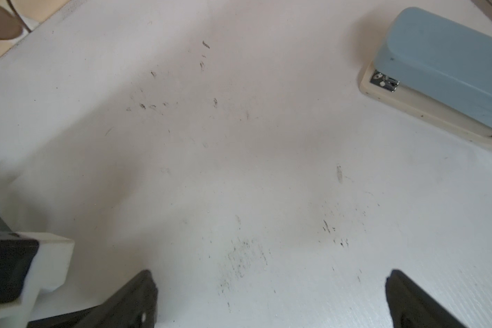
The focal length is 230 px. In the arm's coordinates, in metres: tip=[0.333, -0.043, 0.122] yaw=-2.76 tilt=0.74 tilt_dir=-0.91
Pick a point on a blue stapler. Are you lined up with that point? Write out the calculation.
Blue stapler: pixel (460, 80)
Going straight down, the gripper lands at: (301, 248)
Gap right in the picture ≈ 0.104 m
Gap up in the picture ≈ 0.099 m
Picture right, in the arm's axes = (cos(yaw), sin(yaw)) = (cos(-2.76), sin(-2.76)) = (-0.928, -0.372)
Picture up, in the arm's axes = (-sin(yaw), cos(yaw)) = (0.372, -0.928)
Move = gap right × picture right + gap up × picture up = 0.104 × (-0.928, -0.372) + 0.099 × (0.372, -0.928) = (-0.060, -0.131) m
New position = tip + move = (0.333, -0.043) + (-0.060, -0.131) = (0.273, -0.174) m
Length of the move = √((-0.060)² + (-0.131)²) = 0.144 m
Lined up (within 0.02 m)? 0.144 ≥ 0.02, so no
